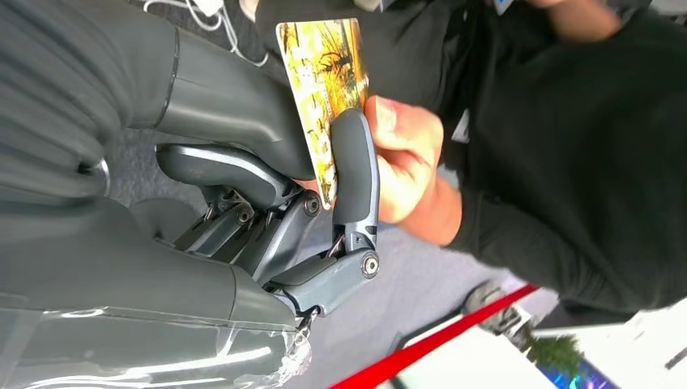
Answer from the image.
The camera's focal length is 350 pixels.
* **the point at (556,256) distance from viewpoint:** 43.8 cm
